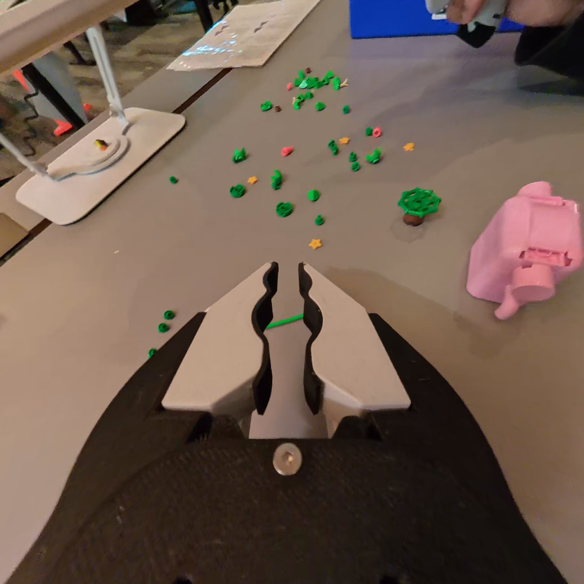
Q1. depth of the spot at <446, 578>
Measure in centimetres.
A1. 3.7

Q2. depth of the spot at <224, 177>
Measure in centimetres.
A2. 28.1

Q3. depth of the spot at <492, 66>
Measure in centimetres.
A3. 28.2

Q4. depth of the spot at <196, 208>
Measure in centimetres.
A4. 26.6

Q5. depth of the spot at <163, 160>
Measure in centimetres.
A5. 32.2

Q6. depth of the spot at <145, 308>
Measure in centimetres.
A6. 21.5

